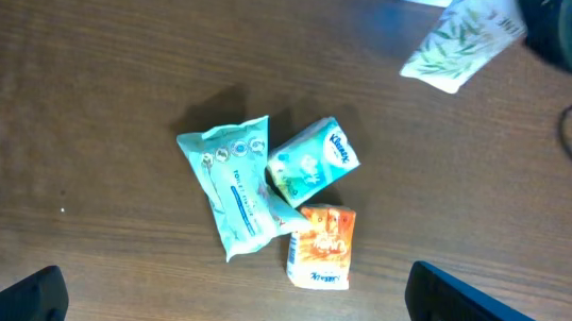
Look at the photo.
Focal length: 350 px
**Question:** If the orange packet at (319, 257) were pushed directly away from the teal wipes pack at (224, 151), would it move to the right or left in the image?
**Answer:** Right

**Question:** To get the teal wipes pack sliding away from the orange packet at (319, 257), which side of it do I hit, left or right, camera view?
**Answer:** Right

**Question:** If this photo were rotated 180 degrees, which would then sit nearer the top edge, the orange packet at (319, 257) or the teal wipes pack?
**Answer:** The orange packet

